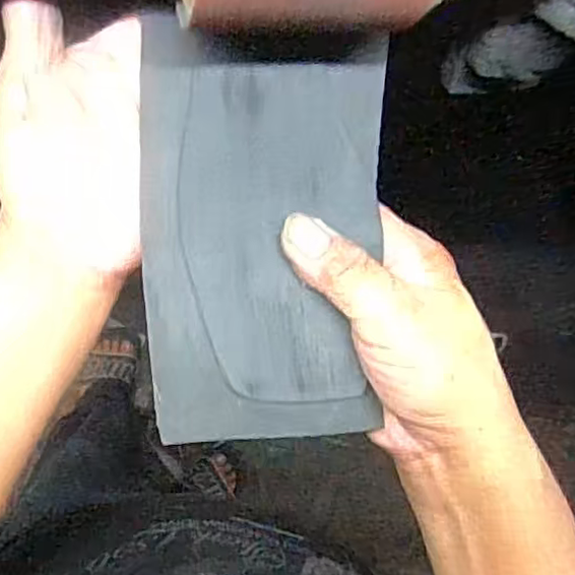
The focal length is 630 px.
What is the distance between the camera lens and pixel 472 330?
0.895 ft

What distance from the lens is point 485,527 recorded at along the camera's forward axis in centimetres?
28.7

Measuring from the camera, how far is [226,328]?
0.26 metres

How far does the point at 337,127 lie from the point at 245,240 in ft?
0.21

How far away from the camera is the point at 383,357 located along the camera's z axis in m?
0.26

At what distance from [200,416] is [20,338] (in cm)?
9.0

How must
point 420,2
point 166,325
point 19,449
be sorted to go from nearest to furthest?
point 420,2
point 166,325
point 19,449

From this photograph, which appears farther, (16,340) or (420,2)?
(16,340)

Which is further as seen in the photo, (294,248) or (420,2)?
(294,248)

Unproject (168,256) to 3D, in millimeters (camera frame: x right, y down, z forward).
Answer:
(-51, -12, 261)

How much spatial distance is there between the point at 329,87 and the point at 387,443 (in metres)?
0.16

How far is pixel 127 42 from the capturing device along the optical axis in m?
0.27

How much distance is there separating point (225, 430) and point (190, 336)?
0.133 feet

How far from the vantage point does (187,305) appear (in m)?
0.26

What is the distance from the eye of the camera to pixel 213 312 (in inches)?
10.30

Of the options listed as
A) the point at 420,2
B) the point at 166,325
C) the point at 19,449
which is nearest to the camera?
the point at 420,2

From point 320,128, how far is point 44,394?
174 millimetres

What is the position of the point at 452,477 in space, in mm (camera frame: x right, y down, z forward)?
(71, 84, 285)

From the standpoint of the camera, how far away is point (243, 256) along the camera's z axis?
27.1 centimetres

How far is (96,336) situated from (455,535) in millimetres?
190

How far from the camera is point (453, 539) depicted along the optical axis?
29.9 cm

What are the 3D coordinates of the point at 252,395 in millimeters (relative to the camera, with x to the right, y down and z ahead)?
(-15, 45, 258)
